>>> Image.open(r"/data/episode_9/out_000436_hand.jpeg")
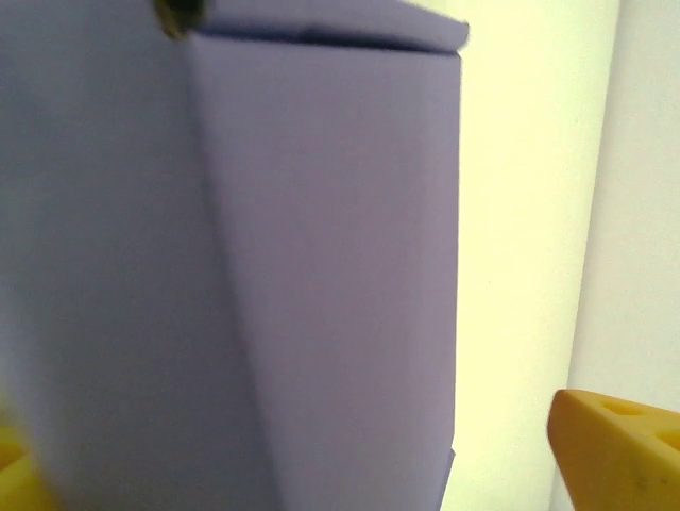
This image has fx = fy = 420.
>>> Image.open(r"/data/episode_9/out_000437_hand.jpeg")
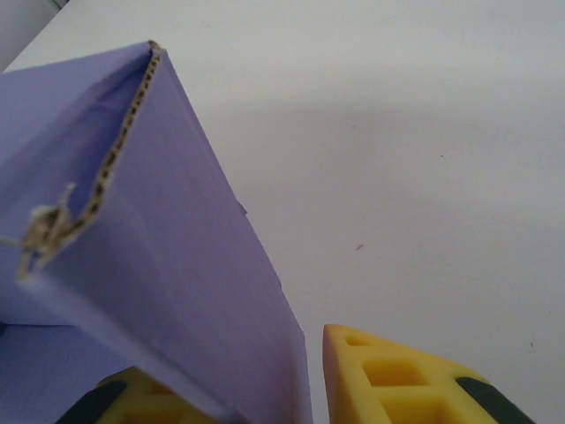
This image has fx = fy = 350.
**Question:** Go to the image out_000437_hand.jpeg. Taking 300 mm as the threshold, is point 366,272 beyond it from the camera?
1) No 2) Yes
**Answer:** 1) No

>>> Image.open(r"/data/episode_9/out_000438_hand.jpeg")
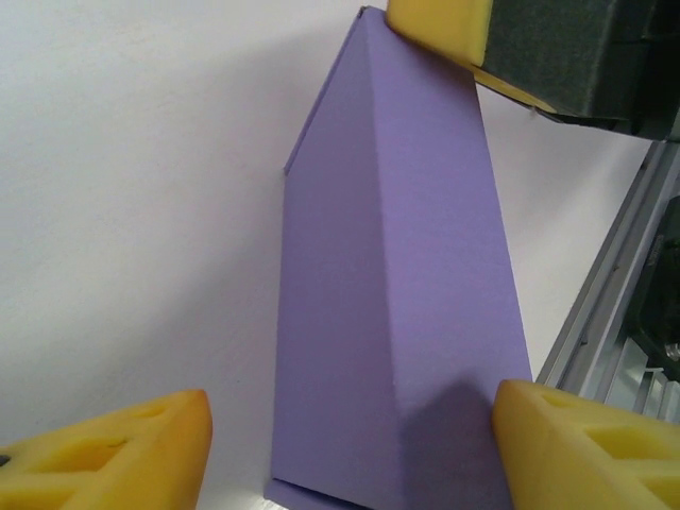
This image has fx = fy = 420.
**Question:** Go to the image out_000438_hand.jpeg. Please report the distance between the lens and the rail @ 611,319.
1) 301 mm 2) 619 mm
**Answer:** 1) 301 mm

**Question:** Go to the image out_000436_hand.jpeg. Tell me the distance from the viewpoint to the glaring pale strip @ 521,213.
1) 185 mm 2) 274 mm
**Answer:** 2) 274 mm

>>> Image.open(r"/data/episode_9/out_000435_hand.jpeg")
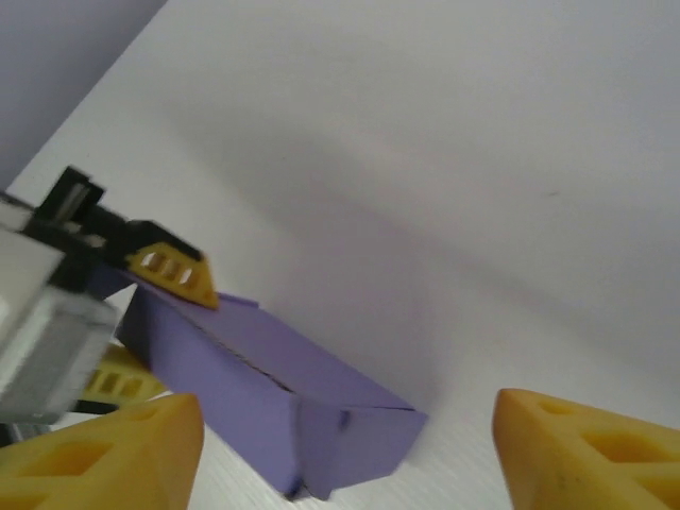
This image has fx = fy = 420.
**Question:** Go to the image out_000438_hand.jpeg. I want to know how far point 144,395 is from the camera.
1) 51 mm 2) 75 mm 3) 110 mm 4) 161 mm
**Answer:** 4) 161 mm

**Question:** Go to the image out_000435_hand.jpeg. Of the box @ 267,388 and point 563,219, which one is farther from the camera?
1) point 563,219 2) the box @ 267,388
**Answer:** 1) point 563,219

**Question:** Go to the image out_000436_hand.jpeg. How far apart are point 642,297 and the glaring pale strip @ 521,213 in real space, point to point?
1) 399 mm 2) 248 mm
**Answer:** 2) 248 mm

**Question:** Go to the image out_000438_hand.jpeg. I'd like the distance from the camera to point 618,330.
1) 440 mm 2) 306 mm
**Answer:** 2) 306 mm

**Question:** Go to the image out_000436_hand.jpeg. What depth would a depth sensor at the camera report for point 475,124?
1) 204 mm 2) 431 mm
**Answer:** 1) 204 mm

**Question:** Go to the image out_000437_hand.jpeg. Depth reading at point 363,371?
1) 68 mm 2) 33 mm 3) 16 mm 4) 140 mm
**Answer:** 1) 68 mm

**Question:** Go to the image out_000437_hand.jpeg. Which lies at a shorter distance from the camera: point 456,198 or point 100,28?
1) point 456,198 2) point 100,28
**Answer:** 1) point 456,198

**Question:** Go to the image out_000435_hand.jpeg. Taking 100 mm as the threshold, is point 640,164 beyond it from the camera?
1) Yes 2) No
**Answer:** 1) Yes

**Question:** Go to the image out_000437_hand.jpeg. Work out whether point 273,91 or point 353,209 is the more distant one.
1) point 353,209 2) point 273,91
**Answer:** 2) point 273,91

